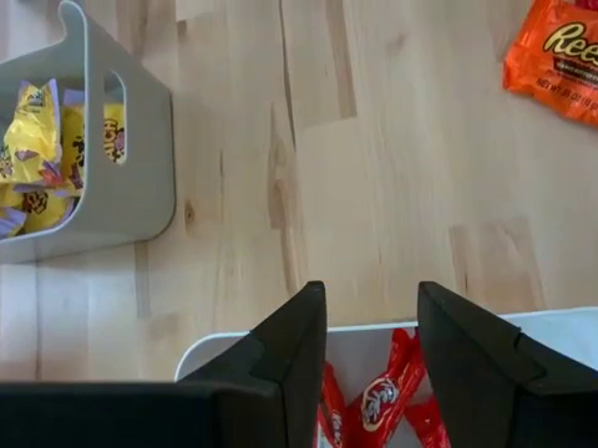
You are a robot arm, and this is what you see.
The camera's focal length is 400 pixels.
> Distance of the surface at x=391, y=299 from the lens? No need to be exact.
23 cm.
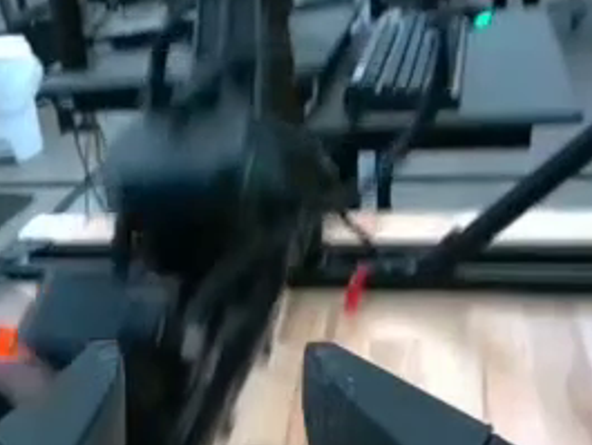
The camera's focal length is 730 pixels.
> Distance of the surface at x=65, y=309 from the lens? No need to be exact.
24 cm.
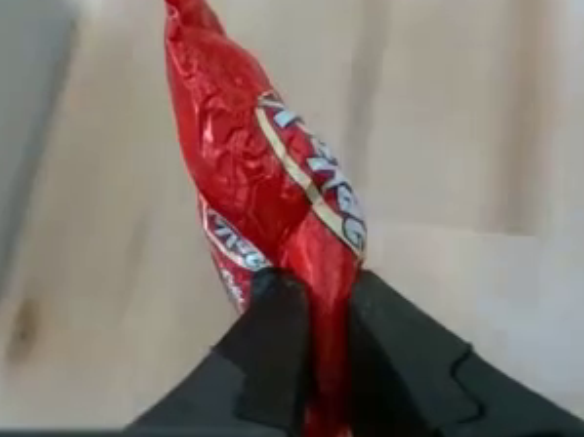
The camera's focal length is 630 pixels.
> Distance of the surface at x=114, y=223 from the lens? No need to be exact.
17 cm.
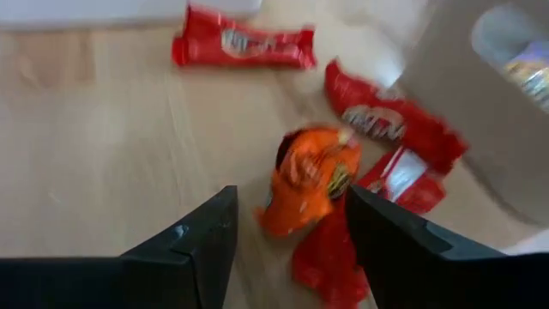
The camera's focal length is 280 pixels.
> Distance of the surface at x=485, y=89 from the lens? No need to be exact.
14 cm.
